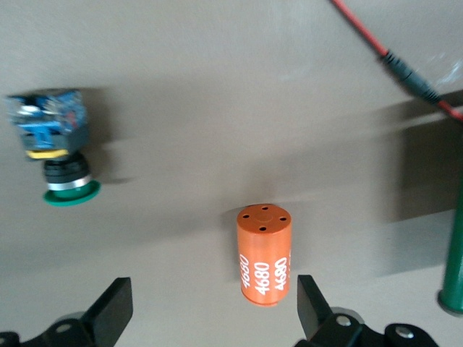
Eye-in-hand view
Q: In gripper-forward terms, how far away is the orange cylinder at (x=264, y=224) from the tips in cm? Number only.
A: 6.5
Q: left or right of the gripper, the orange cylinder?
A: right
